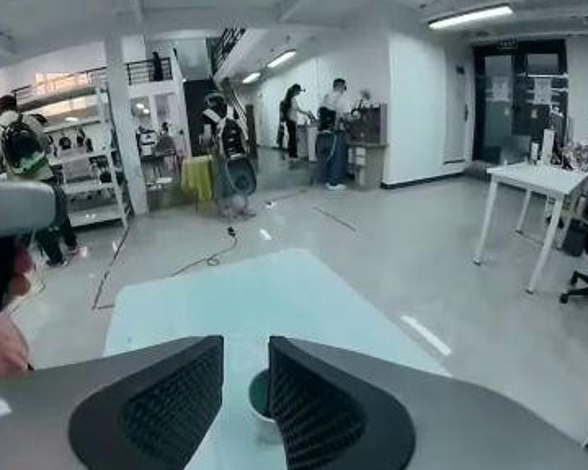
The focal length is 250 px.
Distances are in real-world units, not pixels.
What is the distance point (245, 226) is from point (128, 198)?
2.07m

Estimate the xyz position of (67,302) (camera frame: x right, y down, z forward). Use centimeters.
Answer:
(-174.3, 57.9, 140.9)

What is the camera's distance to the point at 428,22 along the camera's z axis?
2685mm

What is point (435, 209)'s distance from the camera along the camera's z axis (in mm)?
3021

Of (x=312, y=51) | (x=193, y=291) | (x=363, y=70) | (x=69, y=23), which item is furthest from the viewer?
(x=312, y=51)

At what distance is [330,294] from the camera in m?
0.64

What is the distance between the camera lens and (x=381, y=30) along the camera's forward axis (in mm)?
2898

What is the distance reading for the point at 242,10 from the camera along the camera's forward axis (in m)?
2.73

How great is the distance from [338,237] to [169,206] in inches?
101.67

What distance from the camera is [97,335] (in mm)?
1207

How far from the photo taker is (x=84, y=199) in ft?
10.38

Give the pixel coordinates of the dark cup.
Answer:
(258,402)

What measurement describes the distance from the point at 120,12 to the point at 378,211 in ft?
14.04

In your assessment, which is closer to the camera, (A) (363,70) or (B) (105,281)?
(B) (105,281)

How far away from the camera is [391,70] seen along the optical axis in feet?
10.12

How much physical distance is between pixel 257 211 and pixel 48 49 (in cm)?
383.6

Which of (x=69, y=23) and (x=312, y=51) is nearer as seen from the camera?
(x=69, y=23)

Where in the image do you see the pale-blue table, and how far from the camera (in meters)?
(213, 301), 0.608 meters

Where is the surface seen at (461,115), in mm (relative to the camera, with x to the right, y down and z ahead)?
(3184, -2126, 3994)
